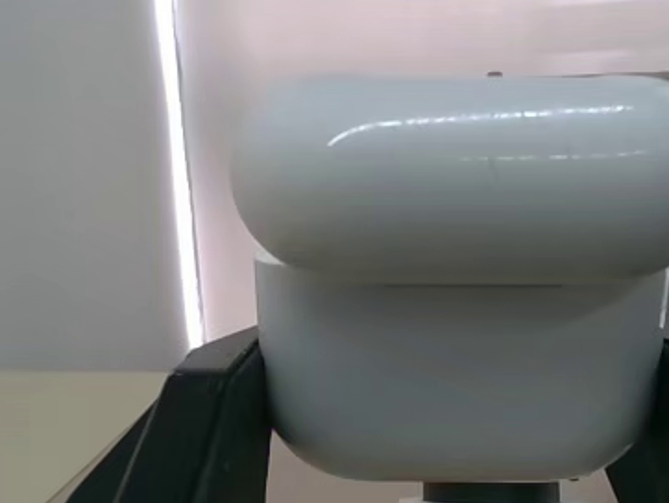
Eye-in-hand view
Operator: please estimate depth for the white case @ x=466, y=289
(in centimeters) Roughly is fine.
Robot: About 8 centimeters.
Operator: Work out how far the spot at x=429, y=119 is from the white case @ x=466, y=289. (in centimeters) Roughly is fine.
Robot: Around 2 centimeters.
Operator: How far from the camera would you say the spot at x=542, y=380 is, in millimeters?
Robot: I'd estimate 85 millimeters.
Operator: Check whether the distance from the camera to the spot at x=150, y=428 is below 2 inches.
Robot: no
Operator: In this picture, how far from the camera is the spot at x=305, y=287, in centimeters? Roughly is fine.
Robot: I'd say 9 centimeters.
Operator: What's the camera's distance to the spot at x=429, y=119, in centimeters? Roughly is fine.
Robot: 7 centimeters from the camera.
